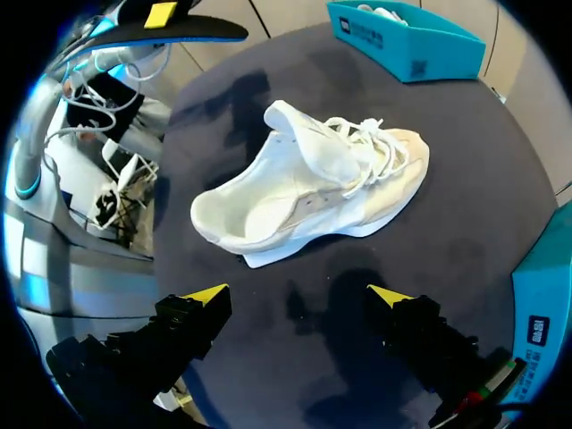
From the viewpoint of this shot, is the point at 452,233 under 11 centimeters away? No.
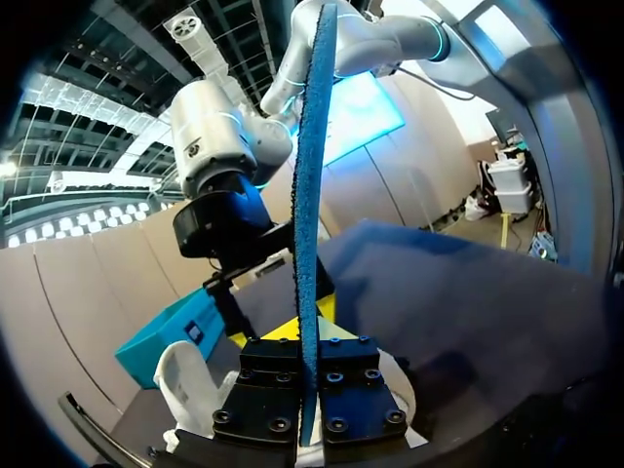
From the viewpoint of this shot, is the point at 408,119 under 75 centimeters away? No.
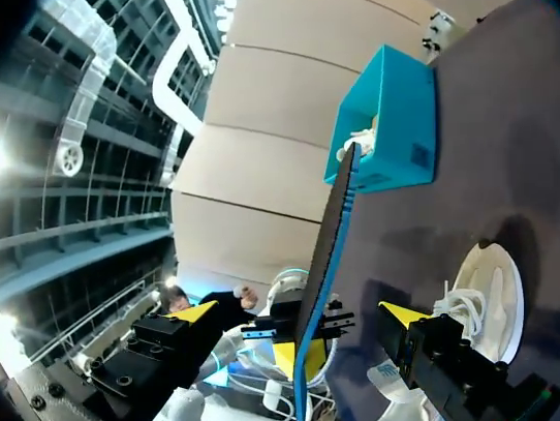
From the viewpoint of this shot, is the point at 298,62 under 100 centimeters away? No.
